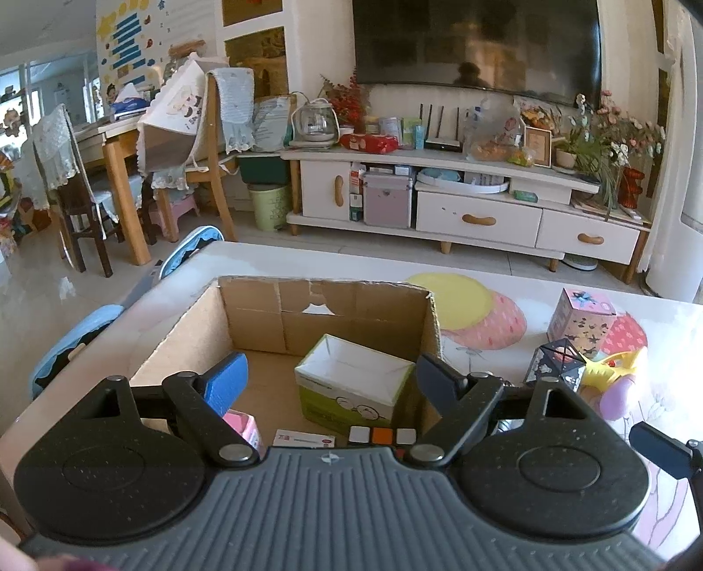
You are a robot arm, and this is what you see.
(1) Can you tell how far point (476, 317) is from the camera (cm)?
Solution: About 39.1cm.
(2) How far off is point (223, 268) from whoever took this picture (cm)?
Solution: Maybe 53.3cm.
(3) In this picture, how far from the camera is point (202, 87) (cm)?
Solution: 118.2cm.
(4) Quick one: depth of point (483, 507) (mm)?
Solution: I'd estimate 43mm.
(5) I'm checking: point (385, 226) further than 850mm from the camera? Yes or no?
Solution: yes
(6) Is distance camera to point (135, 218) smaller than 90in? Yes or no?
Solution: yes
